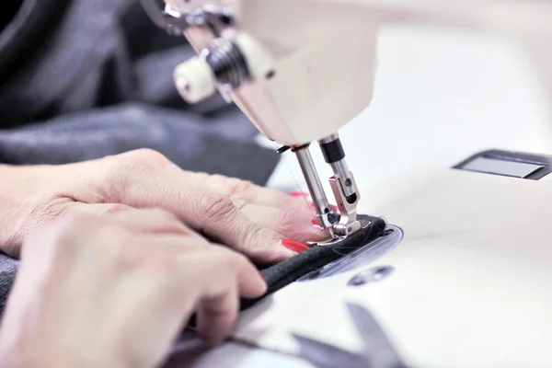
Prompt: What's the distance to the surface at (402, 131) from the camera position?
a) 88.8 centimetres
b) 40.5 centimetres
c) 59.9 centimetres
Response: c) 59.9 centimetres

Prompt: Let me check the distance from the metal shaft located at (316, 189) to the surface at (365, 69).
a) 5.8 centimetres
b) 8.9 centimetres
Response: a) 5.8 centimetres

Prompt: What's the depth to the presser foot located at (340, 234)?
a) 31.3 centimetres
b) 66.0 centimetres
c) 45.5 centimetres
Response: c) 45.5 centimetres

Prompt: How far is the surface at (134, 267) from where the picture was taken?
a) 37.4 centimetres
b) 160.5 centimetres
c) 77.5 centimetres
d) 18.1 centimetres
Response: a) 37.4 centimetres

